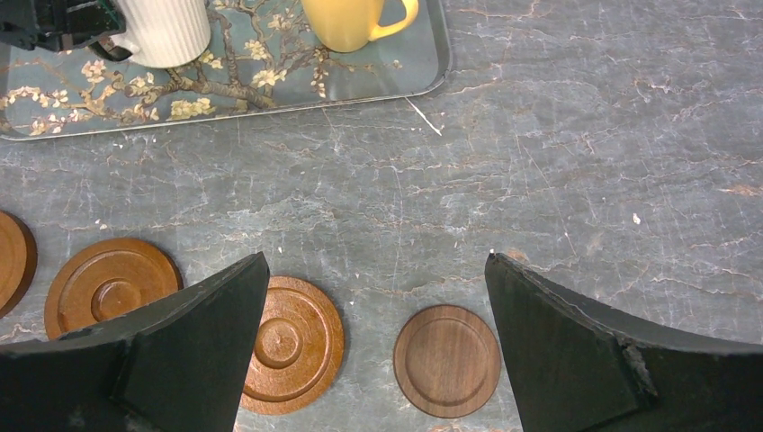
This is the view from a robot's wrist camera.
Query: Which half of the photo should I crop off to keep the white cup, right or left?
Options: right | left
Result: right
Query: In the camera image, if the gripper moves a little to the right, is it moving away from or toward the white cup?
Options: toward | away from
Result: away from
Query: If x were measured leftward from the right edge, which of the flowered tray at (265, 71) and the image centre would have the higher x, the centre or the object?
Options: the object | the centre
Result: the object
